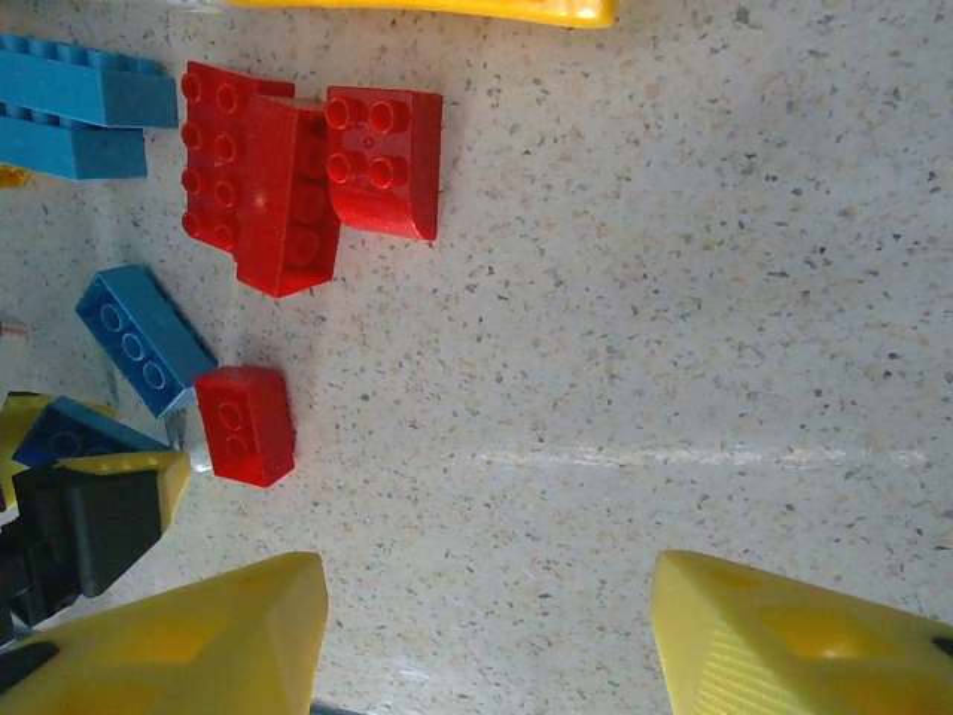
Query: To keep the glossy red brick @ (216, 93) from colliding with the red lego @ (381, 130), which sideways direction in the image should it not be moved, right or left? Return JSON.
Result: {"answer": "right"}
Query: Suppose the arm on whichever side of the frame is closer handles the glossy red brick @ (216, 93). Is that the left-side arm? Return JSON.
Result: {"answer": "yes"}
